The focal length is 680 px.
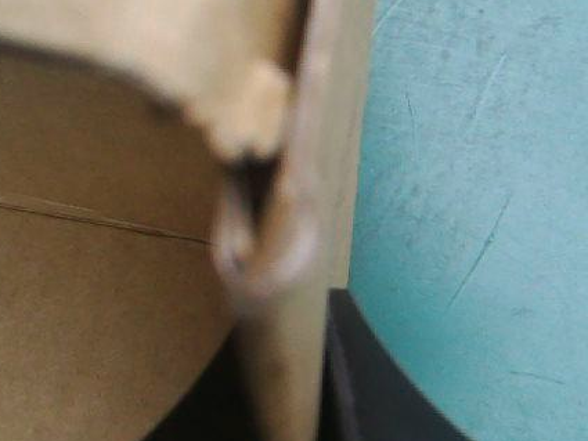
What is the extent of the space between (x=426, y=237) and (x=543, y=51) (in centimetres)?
7.8

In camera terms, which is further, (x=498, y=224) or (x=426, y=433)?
(x=498, y=224)

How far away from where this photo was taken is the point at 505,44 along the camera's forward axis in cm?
24.2

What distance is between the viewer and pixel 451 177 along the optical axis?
243 millimetres

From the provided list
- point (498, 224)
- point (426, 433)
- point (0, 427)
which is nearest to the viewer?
point (426, 433)

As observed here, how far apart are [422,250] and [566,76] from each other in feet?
0.261

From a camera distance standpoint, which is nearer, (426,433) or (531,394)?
(426,433)

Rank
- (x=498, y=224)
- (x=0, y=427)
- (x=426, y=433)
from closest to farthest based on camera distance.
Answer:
1. (x=426, y=433)
2. (x=0, y=427)
3. (x=498, y=224)

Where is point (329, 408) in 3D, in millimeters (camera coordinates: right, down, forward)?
(5, 24, 91)

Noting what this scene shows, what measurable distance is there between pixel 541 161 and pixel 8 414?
19.1 centimetres

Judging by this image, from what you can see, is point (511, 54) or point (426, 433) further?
point (511, 54)

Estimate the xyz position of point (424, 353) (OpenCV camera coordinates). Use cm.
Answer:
(4.5, 4.6, 24.3)

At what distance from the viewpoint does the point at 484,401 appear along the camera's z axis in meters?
0.241

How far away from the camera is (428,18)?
0.245 meters

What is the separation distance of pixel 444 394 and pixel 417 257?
47mm

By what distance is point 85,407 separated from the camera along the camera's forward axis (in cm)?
21.1

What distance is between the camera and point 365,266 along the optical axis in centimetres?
24.6

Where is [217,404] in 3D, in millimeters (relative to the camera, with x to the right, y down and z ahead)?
(-9, 22, 85)

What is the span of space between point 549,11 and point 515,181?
0.062 meters

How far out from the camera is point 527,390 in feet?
0.786

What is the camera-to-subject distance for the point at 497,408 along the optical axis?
240 millimetres

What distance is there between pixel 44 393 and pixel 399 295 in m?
0.119

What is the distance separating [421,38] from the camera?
0.245 meters
